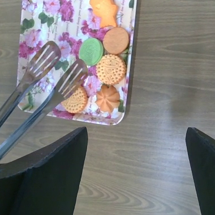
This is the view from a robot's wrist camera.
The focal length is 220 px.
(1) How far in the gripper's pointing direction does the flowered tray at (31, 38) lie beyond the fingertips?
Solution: Approximately 266 millimeters
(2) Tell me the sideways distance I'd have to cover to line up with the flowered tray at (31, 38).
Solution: Left by 187 millimeters
